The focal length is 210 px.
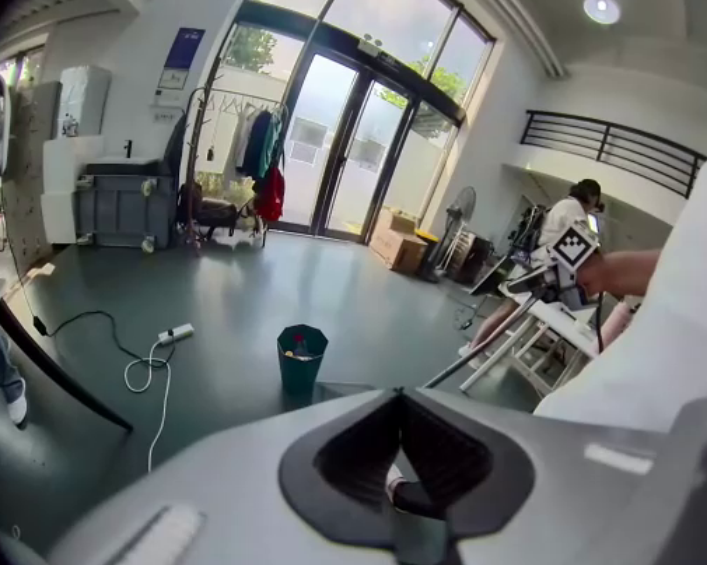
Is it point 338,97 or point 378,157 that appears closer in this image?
point 338,97

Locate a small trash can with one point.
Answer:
(300, 355)

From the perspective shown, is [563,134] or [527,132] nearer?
[563,134]

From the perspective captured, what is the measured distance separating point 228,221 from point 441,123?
11.072 ft

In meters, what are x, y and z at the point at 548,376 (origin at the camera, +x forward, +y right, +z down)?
(1.446, 1.910, 0.963)

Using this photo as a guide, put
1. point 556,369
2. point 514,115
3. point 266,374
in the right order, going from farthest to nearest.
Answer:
point 514,115 > point 556,369 > point 266,374

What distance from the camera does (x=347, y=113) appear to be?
235.3cm

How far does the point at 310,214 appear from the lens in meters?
2.926

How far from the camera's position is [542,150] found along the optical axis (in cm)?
246.3

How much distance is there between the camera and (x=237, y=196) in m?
2.297

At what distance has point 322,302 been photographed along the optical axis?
67.85 inches

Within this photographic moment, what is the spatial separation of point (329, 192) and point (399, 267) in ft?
4.685

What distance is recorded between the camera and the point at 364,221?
3.227m

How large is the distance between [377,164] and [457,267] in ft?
6.694

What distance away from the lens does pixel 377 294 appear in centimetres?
209.5

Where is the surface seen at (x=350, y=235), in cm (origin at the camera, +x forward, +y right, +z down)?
(327.7, -5.3, -73.2)

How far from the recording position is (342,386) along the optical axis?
1.072 meters

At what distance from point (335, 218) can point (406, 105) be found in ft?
6.490
